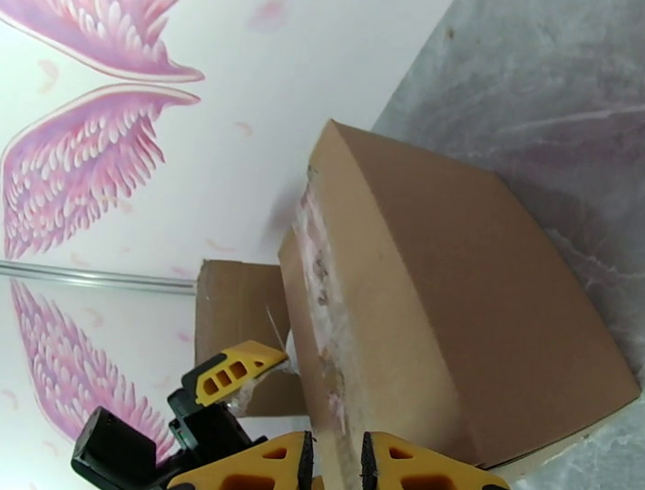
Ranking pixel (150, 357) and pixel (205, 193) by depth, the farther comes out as pixel (150, 357).
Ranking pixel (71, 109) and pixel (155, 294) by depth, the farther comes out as pixel (155, 294).
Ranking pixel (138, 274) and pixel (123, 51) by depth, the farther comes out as pixel (138, 274).
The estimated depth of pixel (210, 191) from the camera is 674 mm.
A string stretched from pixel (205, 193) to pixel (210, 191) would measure 10 mm.
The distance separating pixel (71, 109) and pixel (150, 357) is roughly 622 mm.
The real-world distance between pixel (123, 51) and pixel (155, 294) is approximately 677 mm.
